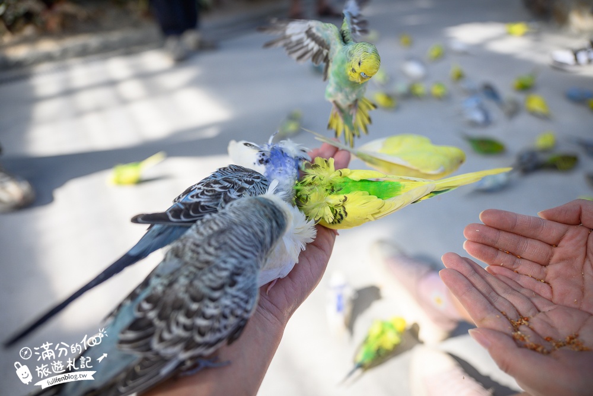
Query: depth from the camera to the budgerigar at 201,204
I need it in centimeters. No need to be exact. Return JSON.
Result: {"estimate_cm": 25}
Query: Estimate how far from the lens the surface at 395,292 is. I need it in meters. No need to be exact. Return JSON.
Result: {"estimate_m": 0.39}
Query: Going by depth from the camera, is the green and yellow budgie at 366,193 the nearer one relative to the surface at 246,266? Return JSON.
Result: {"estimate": false}
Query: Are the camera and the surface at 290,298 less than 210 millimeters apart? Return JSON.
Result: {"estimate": false}
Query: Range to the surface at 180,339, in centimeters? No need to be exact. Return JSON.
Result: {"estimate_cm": 20}
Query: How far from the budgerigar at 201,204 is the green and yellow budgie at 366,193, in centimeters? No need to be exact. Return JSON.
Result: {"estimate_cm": 10}
